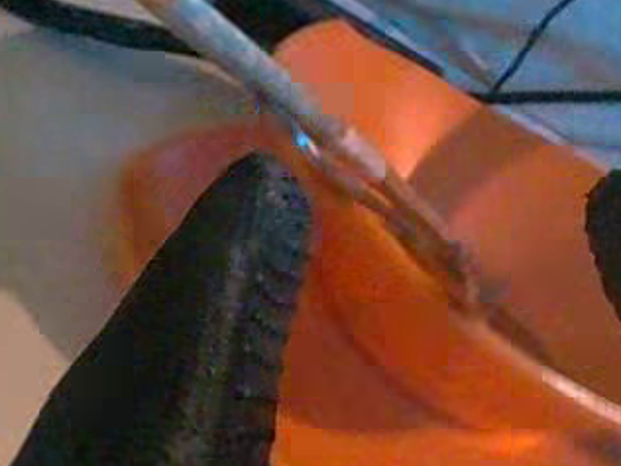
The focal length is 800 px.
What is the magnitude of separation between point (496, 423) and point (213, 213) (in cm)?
16.5

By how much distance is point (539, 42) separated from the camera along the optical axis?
0.425 metres

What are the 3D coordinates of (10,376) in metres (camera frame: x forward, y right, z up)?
(0.188, -0.066, -0.031)

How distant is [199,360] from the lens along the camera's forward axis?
7.0cm

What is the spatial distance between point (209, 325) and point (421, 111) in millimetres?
247

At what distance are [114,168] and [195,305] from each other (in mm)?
200

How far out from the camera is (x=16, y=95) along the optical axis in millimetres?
272

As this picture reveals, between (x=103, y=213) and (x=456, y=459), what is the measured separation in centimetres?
12.5

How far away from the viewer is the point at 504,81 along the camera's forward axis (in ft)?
1.437

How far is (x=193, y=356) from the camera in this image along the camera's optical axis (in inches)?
2.76

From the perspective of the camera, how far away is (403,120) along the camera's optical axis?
0.300 m

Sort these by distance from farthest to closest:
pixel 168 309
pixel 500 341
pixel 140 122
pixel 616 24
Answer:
pixel 616 24 > pixel 140 122 > pixel 500 341 > pixel 168 309

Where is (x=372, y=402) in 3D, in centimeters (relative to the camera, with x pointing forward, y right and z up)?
(22.3, 1.7, -4.6)

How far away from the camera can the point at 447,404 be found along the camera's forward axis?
22.4cm

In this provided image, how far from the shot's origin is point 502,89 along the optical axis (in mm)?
440

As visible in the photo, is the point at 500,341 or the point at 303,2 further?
the point at 303,2

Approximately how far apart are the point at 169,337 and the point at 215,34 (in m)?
0.065

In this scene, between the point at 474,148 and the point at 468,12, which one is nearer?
the point at 474,148

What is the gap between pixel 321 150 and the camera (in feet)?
0.550

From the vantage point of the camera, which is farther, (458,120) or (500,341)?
(458,120)

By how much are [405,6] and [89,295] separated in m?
0.285

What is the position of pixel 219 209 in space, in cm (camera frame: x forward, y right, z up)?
(8.8, -1.0, 0.3)

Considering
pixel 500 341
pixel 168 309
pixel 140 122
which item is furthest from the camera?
pixel 140 122
